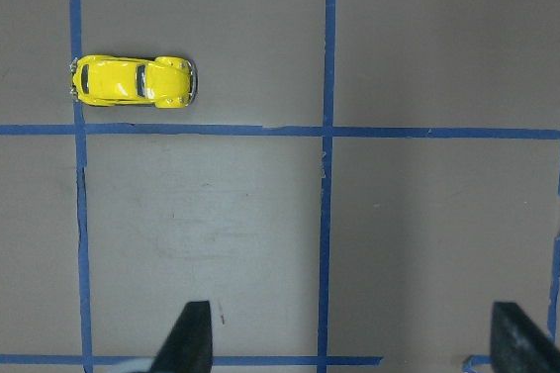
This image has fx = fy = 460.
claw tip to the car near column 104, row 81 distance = 34.0 cm
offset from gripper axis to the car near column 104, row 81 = left by 20.1 cm; up by 8.8 cm
